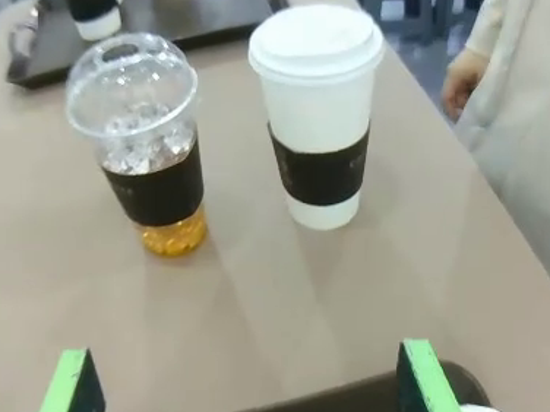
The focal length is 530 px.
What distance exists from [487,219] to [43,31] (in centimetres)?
70.2

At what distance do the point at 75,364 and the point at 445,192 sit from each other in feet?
1.30

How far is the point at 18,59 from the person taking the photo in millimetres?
657

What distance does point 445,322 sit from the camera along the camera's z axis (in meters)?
0.36

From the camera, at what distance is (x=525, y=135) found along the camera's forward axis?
456 mm

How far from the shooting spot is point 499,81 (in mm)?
475

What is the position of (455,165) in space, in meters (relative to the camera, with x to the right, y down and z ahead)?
(0.167, -0.037, 0.471)

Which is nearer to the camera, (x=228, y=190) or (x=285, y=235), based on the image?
(x=285, y=235)

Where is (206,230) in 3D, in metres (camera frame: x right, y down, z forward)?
(-0.058, 0.021, 0.448)

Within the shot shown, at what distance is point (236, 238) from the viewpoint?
43.9 cm

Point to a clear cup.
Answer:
(149, 142)

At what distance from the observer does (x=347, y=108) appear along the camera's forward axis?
33.9cm

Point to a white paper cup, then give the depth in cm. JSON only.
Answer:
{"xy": [316, 114], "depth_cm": 33.8}

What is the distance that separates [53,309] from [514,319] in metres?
0.36

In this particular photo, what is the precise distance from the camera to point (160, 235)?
408 mm

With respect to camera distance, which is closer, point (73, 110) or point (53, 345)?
point (73, 110)

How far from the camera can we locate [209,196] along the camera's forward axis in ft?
1.56

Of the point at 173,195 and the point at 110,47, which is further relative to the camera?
the point at 173,195

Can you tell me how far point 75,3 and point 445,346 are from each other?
61.3 cm
